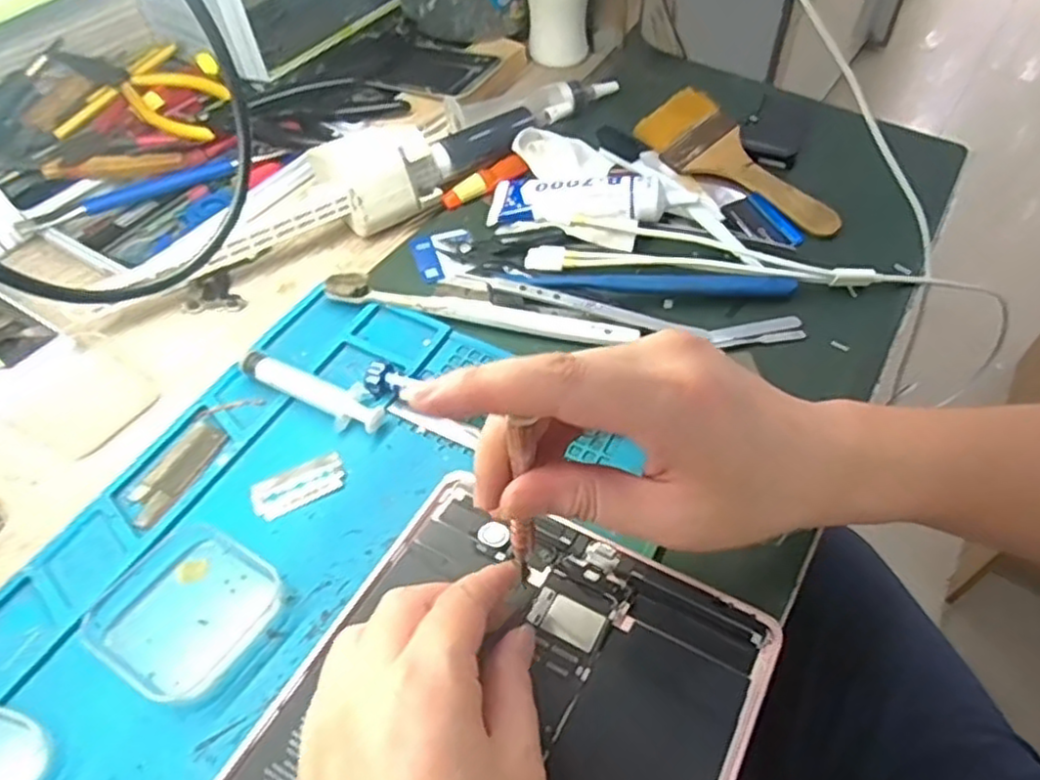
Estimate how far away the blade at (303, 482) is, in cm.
34.1
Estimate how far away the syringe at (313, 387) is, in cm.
36.8
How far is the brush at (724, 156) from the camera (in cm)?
50.4
